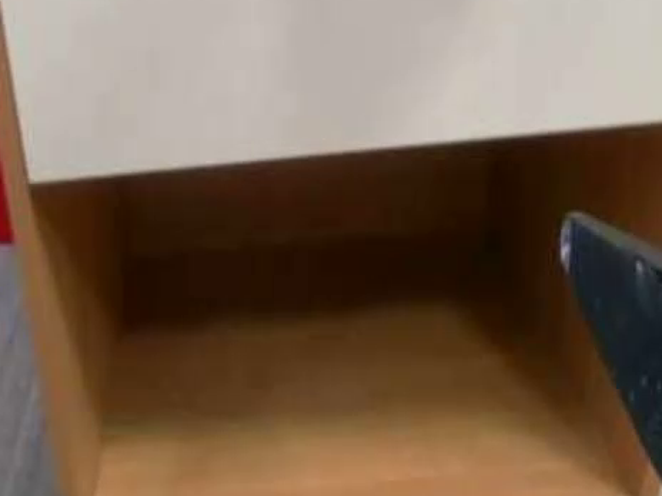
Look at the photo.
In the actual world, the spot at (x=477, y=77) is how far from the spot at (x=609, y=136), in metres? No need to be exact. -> roughly 0.18 m
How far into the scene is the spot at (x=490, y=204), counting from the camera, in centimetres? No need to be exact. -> roughly 73 cm
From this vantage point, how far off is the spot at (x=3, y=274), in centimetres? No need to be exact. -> roughly 79 cm
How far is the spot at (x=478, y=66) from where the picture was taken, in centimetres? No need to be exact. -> roughly 37 cm
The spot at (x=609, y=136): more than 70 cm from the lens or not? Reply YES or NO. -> NO
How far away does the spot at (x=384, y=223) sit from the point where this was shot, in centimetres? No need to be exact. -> roughly 74 cm
